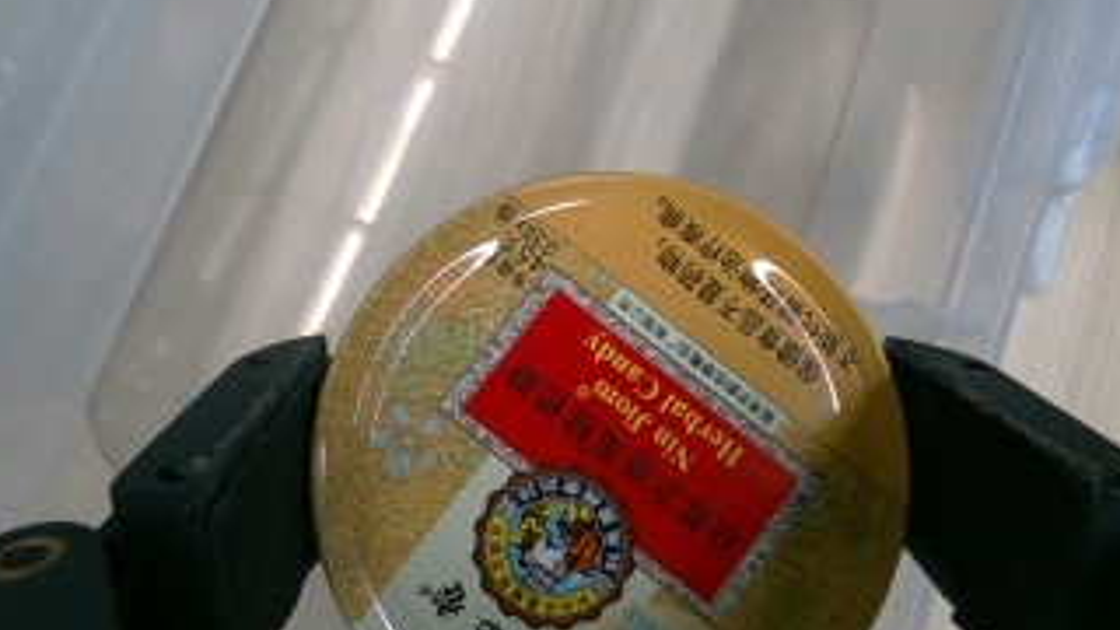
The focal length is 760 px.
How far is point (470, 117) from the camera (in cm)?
22.7
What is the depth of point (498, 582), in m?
0.082
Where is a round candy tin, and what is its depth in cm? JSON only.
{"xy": [610, 446], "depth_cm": 8.3}
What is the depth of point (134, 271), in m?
0.218
